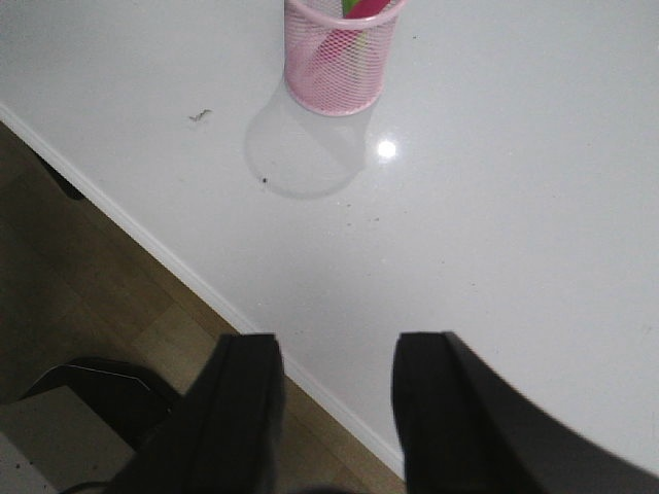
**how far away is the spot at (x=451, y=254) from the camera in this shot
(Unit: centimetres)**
36.5 cm.

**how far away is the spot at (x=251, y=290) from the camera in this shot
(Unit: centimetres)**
34.6 cm.

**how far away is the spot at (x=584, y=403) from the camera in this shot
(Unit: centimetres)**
33.2 cm.

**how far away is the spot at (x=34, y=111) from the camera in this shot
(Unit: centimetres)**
38.7 cm.

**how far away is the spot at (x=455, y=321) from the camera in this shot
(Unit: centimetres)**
34.7 cm.

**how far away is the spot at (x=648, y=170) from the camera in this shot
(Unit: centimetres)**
40.2 cm.

